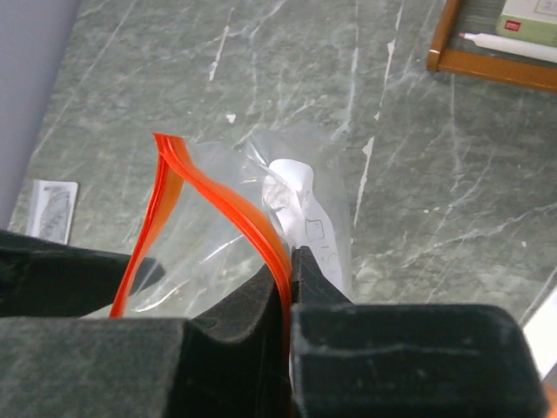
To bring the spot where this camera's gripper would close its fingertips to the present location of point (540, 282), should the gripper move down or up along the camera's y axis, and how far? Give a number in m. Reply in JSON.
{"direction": "down", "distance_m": 0.049}

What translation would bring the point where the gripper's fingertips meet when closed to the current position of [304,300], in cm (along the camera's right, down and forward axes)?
(0.0, 0.3, -6.2)

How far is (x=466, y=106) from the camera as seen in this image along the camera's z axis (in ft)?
1.222

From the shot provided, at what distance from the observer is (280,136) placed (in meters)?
0.441

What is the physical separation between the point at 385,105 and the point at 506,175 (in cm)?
14.2

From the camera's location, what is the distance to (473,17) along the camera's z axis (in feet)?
1.203

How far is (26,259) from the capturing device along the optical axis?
0.556 feet

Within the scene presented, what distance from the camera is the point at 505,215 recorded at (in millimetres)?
343

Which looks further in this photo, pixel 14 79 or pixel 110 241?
pixel 14 79

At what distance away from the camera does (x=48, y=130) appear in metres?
0.589

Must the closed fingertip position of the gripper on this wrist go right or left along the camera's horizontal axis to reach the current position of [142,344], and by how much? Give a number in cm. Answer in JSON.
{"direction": "left", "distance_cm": 1.8}

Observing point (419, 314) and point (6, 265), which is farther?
point (6, 265)

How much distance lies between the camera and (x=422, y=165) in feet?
1.244

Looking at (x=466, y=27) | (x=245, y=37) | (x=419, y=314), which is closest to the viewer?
(x=419, y=314)

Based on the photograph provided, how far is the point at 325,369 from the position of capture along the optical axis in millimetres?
30

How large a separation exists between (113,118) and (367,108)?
356 mm

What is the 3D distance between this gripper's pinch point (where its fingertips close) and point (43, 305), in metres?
0.125

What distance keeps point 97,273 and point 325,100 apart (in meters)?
0.322

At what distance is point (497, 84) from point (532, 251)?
0.170 metres

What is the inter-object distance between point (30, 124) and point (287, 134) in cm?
42.7

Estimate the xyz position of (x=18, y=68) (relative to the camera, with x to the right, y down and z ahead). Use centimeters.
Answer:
(-37.8, -20.5, 57.6)

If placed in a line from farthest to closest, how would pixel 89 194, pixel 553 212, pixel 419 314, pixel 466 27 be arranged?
pixel 89 194 → pixel 466 27 → pixel 553 212 → pixel 419 314

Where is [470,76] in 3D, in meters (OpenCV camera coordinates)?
(0.193, -0.133, 0.362)

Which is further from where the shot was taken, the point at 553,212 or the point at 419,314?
the point at 553,212

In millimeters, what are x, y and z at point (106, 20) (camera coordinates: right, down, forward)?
(-259, -285, 587)

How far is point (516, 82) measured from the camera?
34.3 centimetres
